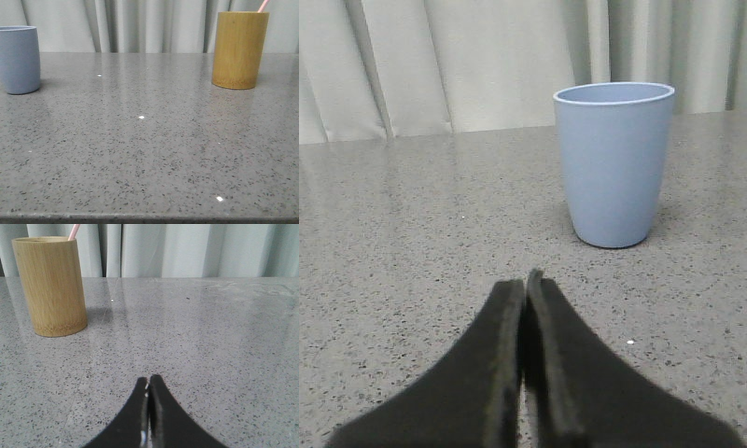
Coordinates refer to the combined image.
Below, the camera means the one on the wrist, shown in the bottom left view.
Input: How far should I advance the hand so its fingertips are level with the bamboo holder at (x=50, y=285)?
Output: 20 cm more.
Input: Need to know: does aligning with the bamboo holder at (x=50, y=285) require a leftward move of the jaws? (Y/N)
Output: Y.
